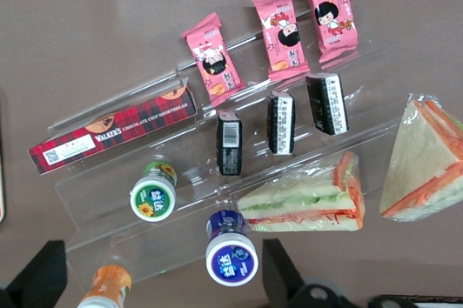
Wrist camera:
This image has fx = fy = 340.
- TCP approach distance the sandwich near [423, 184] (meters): 0.191
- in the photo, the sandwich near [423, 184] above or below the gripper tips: above
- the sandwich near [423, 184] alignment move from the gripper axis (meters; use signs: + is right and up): [0.254, -0.030]
